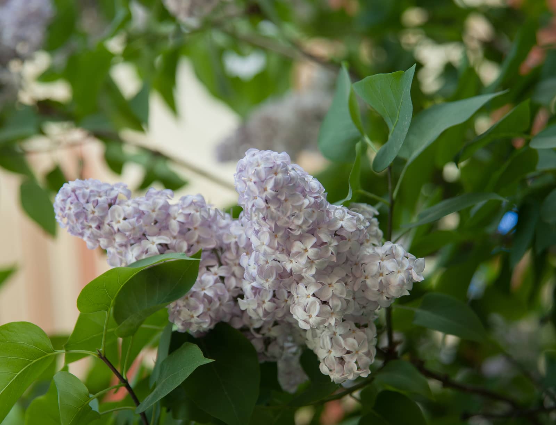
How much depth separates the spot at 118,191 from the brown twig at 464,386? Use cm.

Approximately 11.8 centimetres.

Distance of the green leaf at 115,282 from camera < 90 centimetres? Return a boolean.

True

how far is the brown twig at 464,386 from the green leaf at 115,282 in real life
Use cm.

Approximately 28.5 centimetres.

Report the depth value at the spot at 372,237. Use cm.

Approximately 43.5 centimetres.

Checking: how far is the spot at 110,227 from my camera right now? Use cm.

Approximately 43.9 centimetres.

